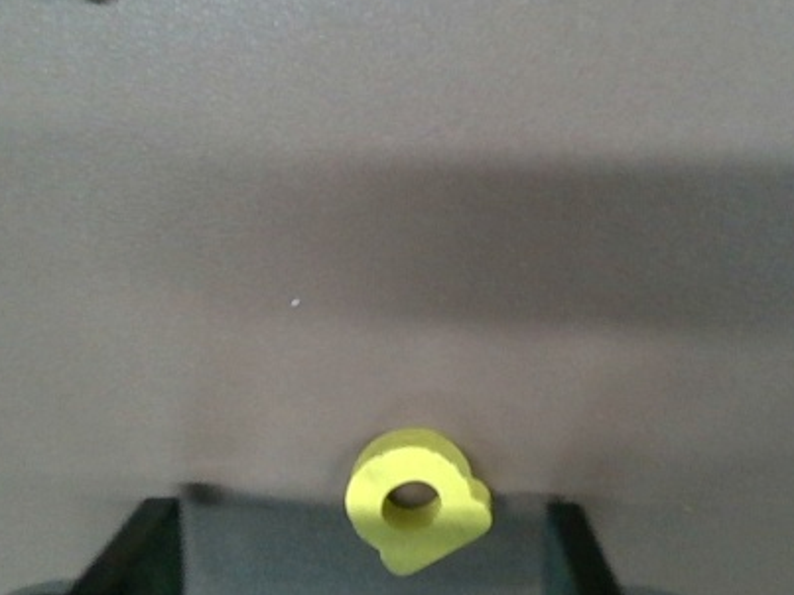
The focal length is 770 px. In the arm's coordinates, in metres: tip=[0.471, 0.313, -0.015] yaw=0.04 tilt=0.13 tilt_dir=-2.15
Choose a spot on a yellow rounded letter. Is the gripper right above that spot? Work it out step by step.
Yellow rounded letter: at (414, 501)
Going straight down, the gripper lands at: (368, 532)
Error right in the image ~ 0.011 m
Error up in the image ~ 0.013 m
Image right, in the arm's axes = (cos(yaw), sin(yaw)) = (cos(0.04), sin(0.04)) = (0.999, 0.040)
Image up, in the arm's axes = (-sin(yaw), cos(yaw)) = (-0.040, 0.999)
Move = error right * image right + error up * image up = 0.011 * (0.999, 0.040) + 0.013 * (-0.040, 0.999) = (0.010, 0.013) m
New position = tip + move = (0.471, 0.313) + (0.010, 0.013) = (0.481, 0.326) m
Distance to move = sqrt(0.010**2 + 0.013**2) = 0.016 m
Lined up (within 0.02 m)? 0.016 < 0.02, so yes
